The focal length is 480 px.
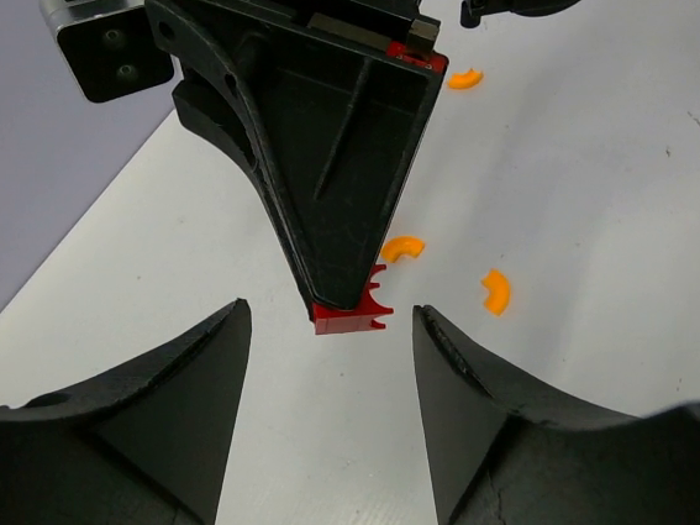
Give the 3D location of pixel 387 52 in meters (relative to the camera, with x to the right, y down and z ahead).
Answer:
(0.012, -0.067, 0.154)

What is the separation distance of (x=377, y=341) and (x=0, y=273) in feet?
1.468

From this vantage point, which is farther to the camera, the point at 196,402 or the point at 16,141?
the point at 16,141

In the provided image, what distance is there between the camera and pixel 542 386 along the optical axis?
0.286 feet

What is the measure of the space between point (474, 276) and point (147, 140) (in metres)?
0.482

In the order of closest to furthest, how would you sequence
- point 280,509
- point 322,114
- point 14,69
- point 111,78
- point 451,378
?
point 451,378 → point 322,114 → point 111,78 → point 280,509 → point 14,69

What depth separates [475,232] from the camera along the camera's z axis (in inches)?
18.57

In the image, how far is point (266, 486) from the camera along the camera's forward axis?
1.318 feet

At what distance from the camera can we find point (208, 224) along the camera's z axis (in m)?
0.559

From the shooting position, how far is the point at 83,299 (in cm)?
54.7

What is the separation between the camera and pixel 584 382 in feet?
1.258

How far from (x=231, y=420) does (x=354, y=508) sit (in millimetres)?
293

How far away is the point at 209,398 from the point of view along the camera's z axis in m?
0.110

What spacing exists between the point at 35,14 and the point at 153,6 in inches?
18.19

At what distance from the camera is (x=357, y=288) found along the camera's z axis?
14.1 centimetres

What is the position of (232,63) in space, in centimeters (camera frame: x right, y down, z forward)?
(-3.8, -6.4, 15.3)

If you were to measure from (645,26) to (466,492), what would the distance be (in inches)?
25.50

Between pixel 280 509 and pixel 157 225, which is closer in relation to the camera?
pixel 280 509

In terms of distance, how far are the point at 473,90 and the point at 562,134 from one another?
0.119m

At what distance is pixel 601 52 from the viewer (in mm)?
547

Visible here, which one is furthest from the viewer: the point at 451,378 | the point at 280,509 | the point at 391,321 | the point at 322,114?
the point at 391,321

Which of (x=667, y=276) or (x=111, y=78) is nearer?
(x=111, y=78)

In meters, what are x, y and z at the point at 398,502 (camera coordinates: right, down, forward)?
(0.037, 0.185, 0.373)
